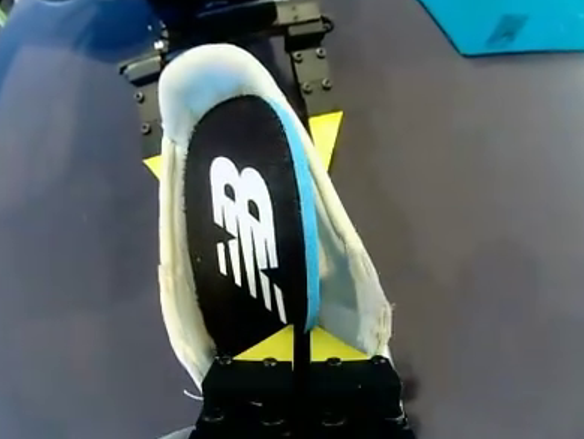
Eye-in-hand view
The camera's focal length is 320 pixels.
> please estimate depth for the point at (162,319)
19.5 cm
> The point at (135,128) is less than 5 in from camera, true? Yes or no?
no
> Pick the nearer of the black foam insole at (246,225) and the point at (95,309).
the black foam insole at (246,225)
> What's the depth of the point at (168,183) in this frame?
12.0 cm
